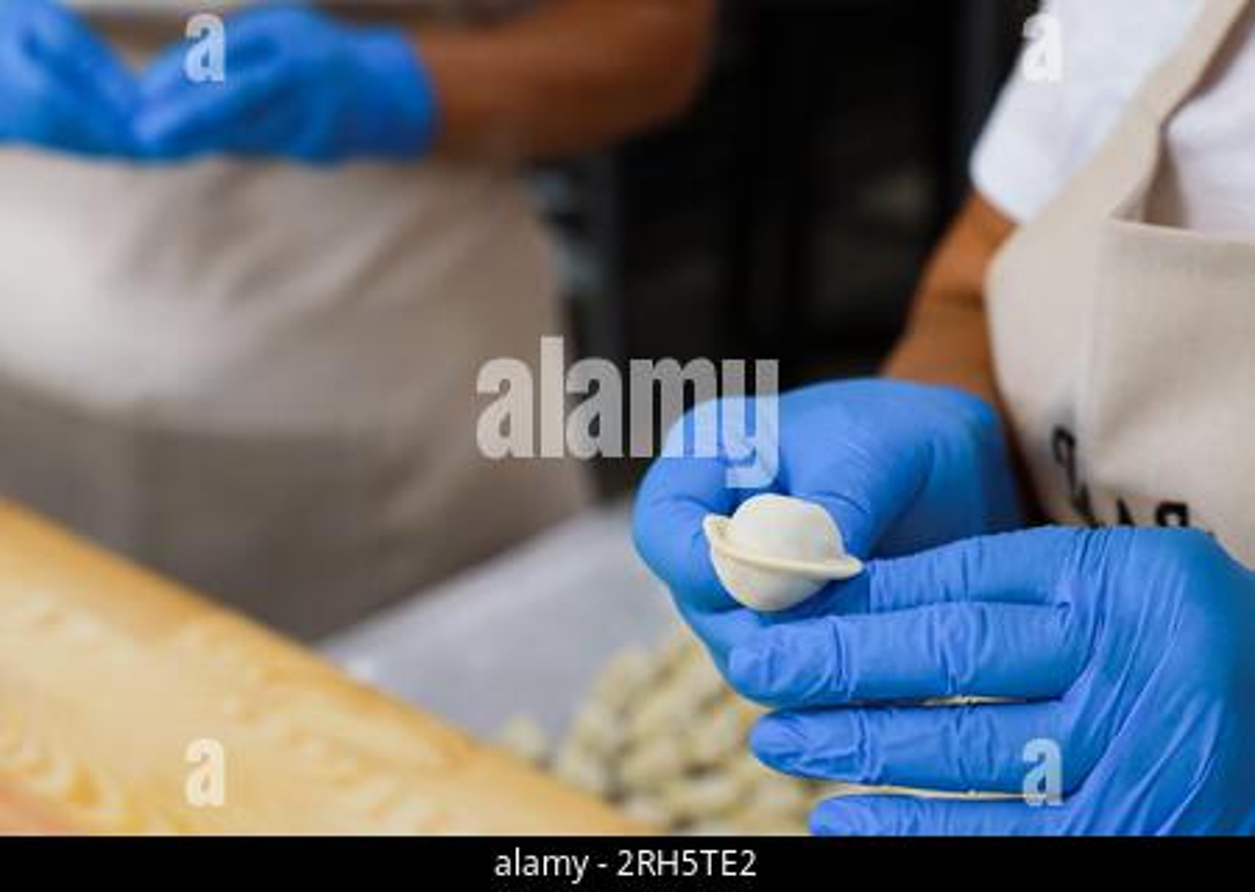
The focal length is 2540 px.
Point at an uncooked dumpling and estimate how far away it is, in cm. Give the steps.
Location: (776, 553)
Endpoints: (712, 550), (860, 564)
Apparent size = sqrt((860 - 712)^2 + (564 - 550)^2) = 149 px
True size ≈ 3.8 cm
Depth = focal length * true size / apparent size = 2540 * 3.8 / 149 = 64.8 cm
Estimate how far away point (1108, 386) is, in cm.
71.8
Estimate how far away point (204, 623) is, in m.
0.813
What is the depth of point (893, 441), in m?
0.721
